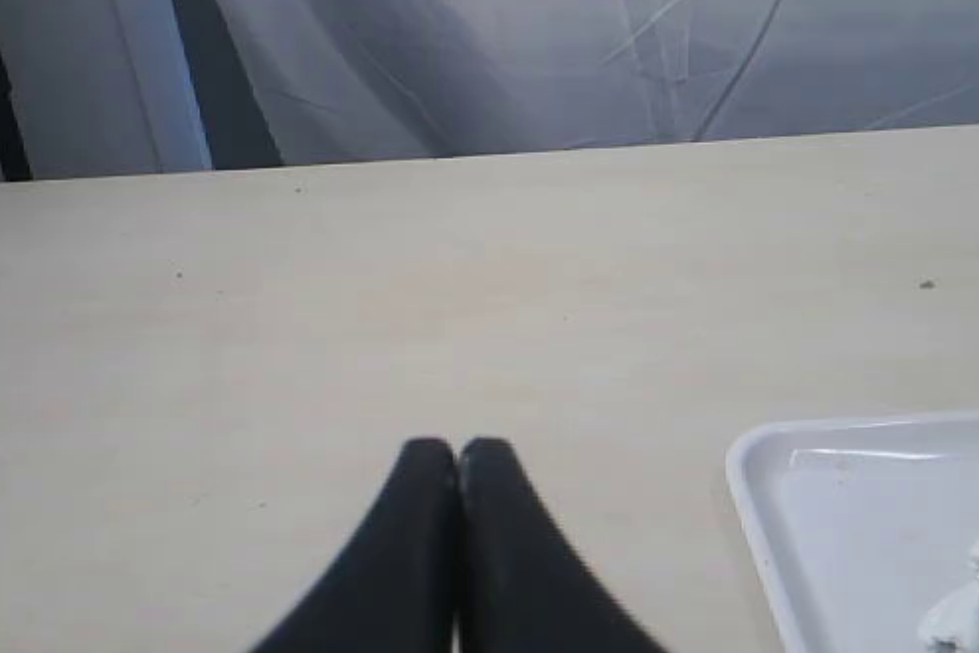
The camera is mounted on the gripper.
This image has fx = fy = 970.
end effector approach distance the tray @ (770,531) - 7.5 in.
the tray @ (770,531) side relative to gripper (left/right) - Right.
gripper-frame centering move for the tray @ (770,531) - 4.4 in to the right and 5.7 in down.
